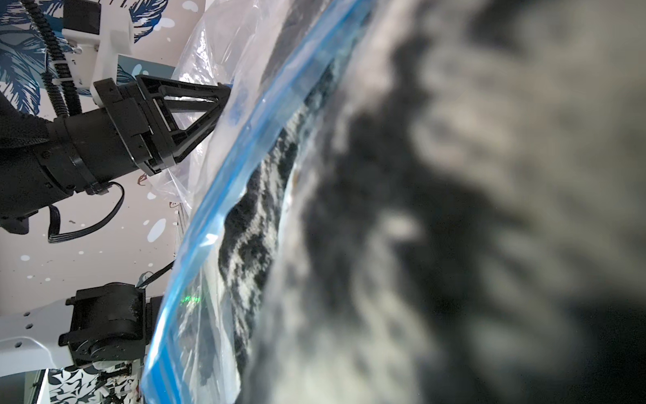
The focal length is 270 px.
Input: Next: depth of the spot at pixel (133, 305) minus depth of the spot at pixel (5, 373). [cm]
Output: The spot at pixel (133, 305) is 8.6 cm farther back.
Input: Next: depth of the spot at pixel (1, 336) minus depth of the spot at pixel (184, 94). [cm]
Output: The spot at pixel (1, 336) is 7.6 cm farther back.
Input: What is the true 3D distance from the spot at pixel (23, 174) to the spot at pixel (167, 101)? [cm]
Output: About 9.9 cm, straight-line.
Input: Is the camera closer to the spot at pixel (23, 174) than to the spot at pixel (227, 331)?
Output: no
